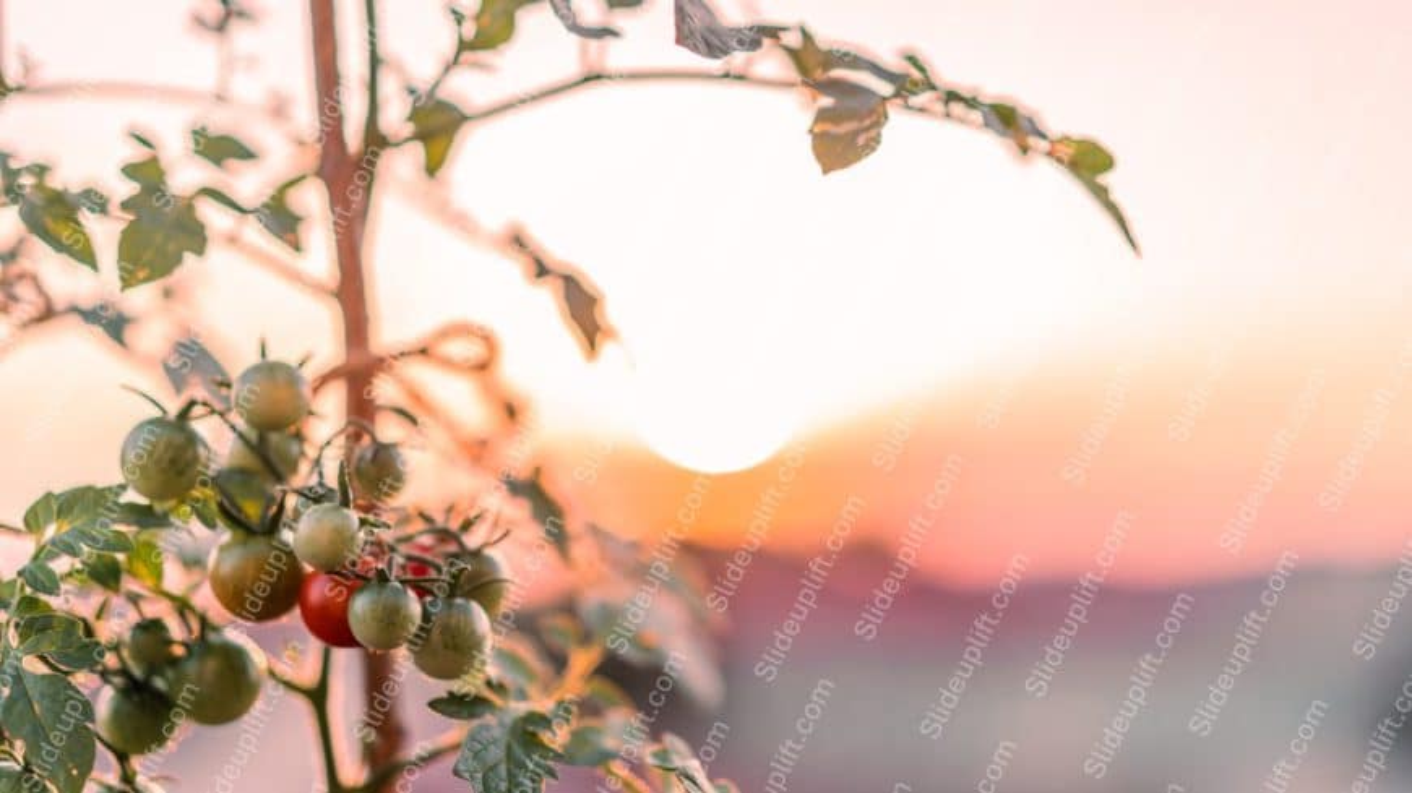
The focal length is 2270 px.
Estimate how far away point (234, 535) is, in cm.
66.0
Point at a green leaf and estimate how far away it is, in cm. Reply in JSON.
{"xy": [156, 227], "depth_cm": 64.6}
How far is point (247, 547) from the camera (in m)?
0.656
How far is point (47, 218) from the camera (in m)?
0.654
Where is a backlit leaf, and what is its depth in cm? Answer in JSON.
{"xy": [846, 124], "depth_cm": 60.1}
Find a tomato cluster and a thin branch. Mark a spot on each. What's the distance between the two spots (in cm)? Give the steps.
Tomato cluster: at (296, 558), depth ≈ 66.0 cm
Thin branch: at (153, 96), depth ≈ 68.8 cm
Offset across the image ≈ 14.7 cm
Depth offset = 68.8 - 66.0 = 2.8 cm
Total distance = √(offset across the image² + depth offset²) = √(14.7² + 2.8²) = 15.0 cm
